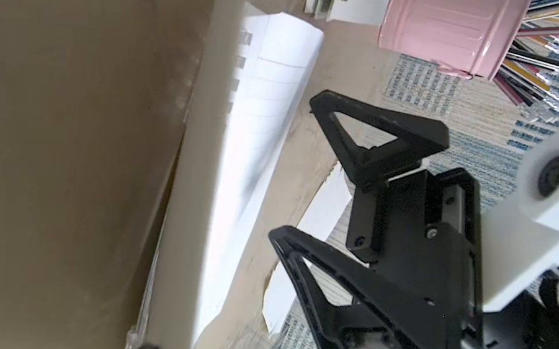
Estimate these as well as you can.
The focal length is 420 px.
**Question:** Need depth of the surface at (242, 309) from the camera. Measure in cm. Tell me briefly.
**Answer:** Measured from the camera, the surface at (242, 309) is 45 cm away.

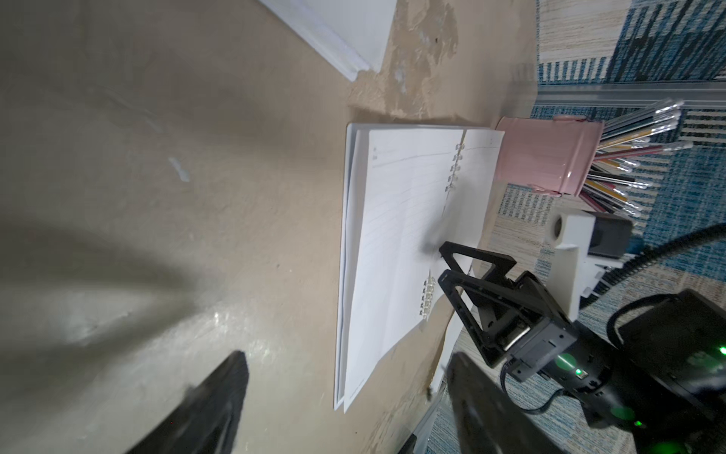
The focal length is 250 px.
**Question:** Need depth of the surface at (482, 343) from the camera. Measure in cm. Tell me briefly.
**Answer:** Measured from the camera, the surface at (482, 343) is 22 cm away.

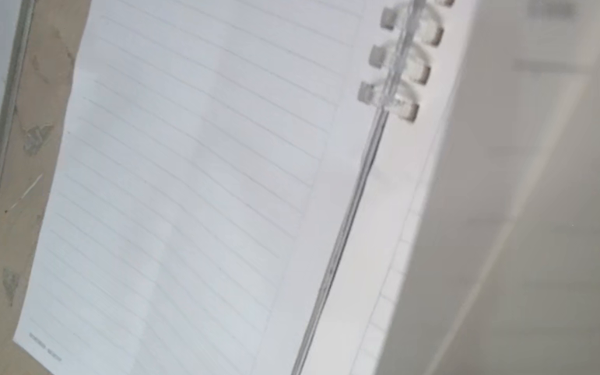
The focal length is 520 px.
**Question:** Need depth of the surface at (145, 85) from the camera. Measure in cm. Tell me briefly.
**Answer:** Measured from the camera, the surface at (145, 85) is 22 cm away.

